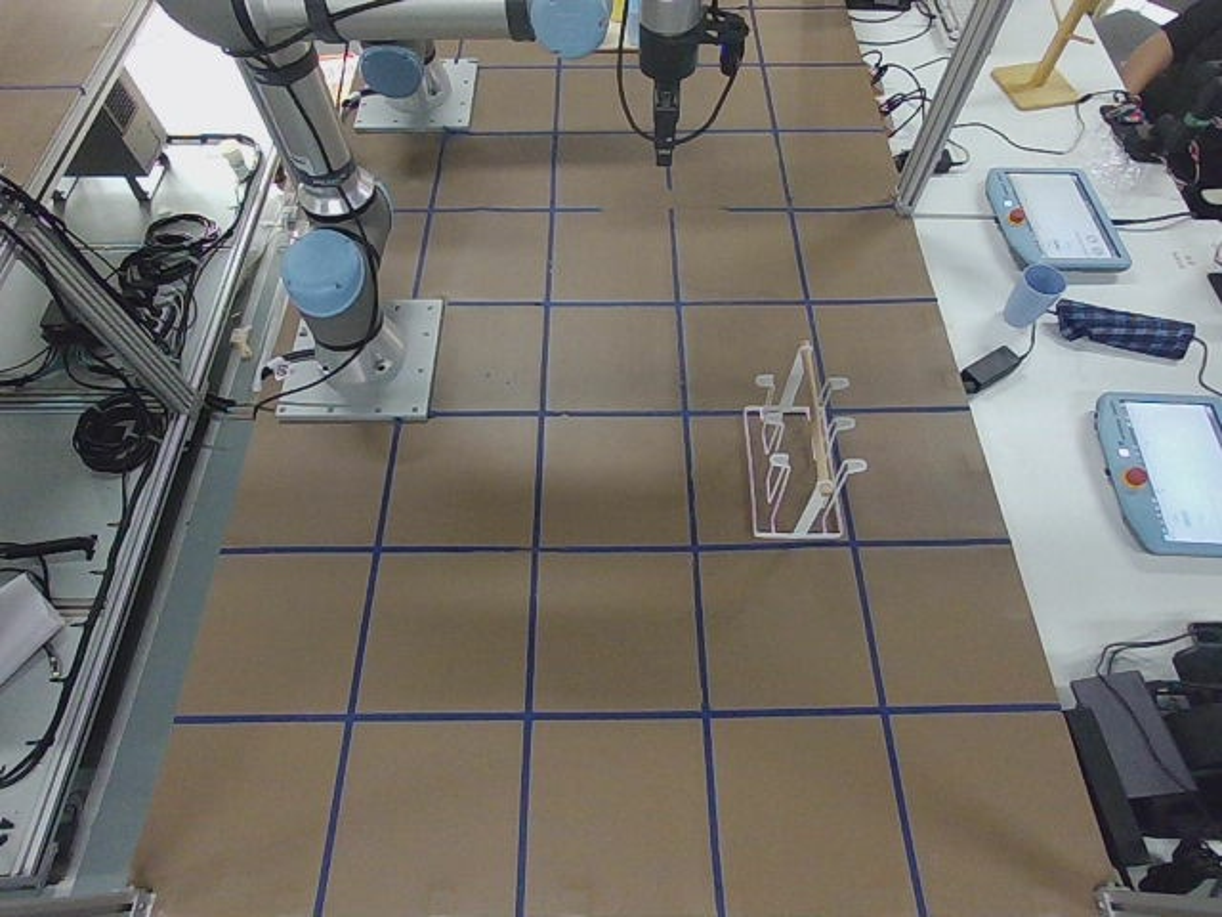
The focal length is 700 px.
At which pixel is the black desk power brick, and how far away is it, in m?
(995, 363), 1.292 m
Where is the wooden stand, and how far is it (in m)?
(1028, 86), 1.711 m
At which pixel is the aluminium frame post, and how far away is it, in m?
(980, 37), 1.101 m
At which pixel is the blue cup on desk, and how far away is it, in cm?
(1037, 285), 130.1 cm
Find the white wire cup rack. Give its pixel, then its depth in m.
(797, 480), 1.115 m
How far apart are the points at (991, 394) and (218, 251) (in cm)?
224.3
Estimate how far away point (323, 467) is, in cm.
113.0
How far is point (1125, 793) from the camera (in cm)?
88.9
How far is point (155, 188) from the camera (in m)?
2.39
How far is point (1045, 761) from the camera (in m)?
0.91
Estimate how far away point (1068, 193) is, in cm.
151.8
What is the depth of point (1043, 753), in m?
0.91
